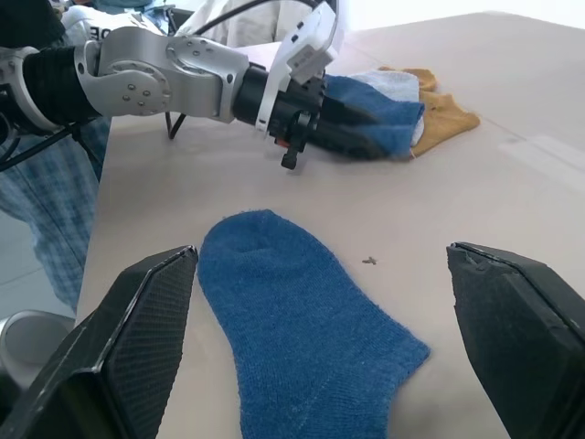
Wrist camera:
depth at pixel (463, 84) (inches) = 17.0
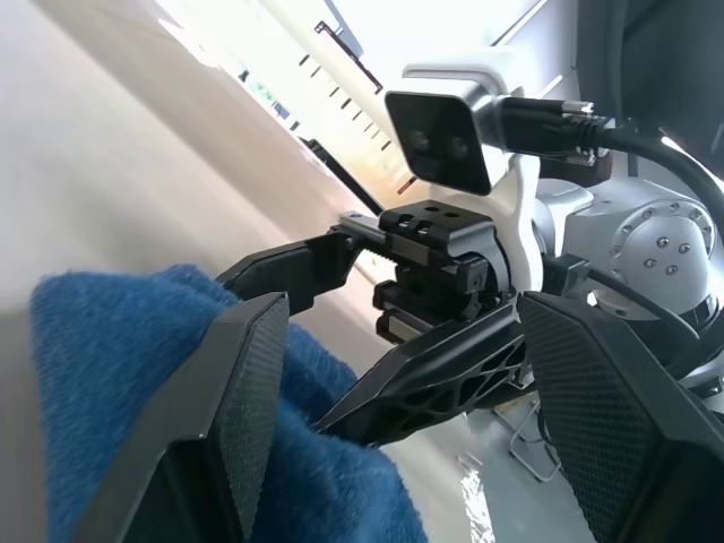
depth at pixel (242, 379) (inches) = 2.7
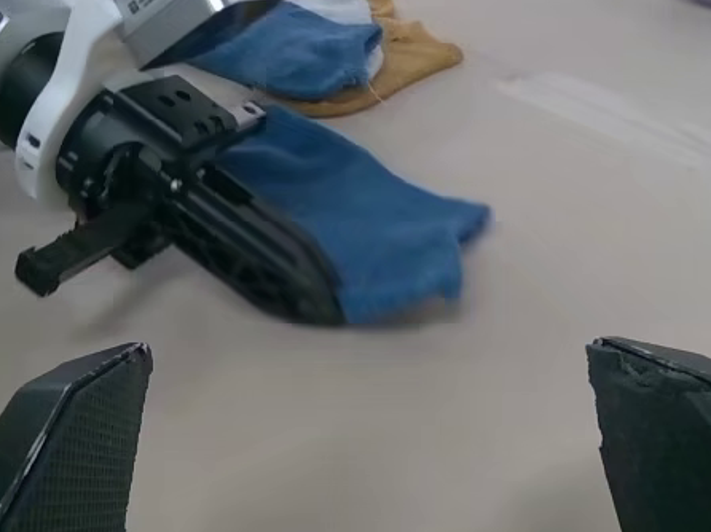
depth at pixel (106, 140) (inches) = 8.0
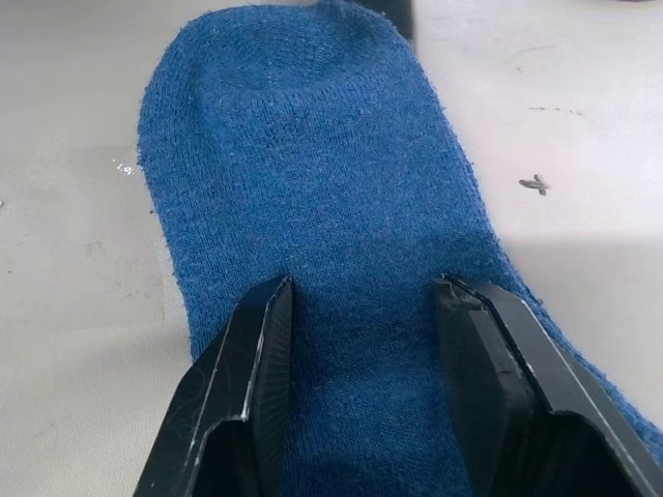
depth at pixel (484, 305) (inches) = 3.0
